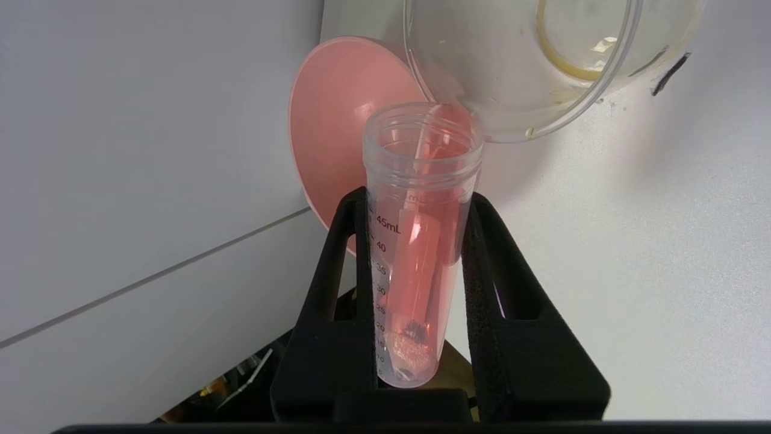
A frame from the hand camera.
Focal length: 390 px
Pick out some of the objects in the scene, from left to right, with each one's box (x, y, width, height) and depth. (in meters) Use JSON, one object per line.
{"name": "pink bowl", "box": [289, 37, 136, 193], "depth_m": 0.275}
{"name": "clear plastic beaker", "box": [363, 103, 120, 285], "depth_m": 0.130}

